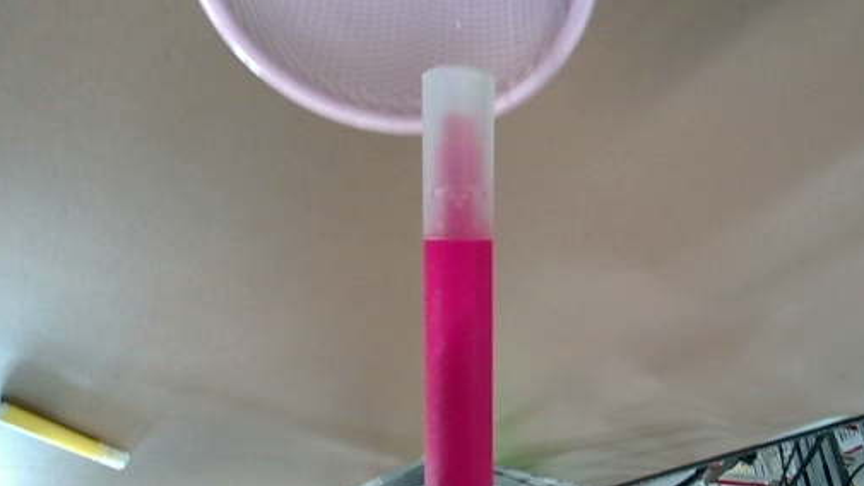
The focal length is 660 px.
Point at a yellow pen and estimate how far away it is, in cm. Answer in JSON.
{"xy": [59, 435], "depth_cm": 55.6}
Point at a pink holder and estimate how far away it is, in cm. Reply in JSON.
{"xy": [384, 7], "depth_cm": 18.9}
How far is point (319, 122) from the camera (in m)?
0.291
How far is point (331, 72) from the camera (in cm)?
17.8
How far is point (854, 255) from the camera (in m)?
0.390
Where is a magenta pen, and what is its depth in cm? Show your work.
Location: (459, 418)
Endpoints: (425, 367), (493, 367)
Apparent size = 493 - 425 = 68 px
Physical size: about 1.5 cm
Depth = focal length * physical size / apparent size = 660 * 1.5 / 68 = 14.6 cm
